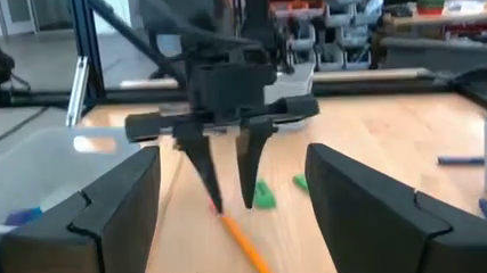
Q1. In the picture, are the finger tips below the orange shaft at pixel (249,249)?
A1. No.

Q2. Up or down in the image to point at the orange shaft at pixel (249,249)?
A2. Go down to aim at the orange shaft at pixel (249,249).

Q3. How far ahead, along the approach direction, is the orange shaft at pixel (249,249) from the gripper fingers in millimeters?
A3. 173 mm.

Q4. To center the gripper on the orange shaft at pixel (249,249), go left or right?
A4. My answer: right.

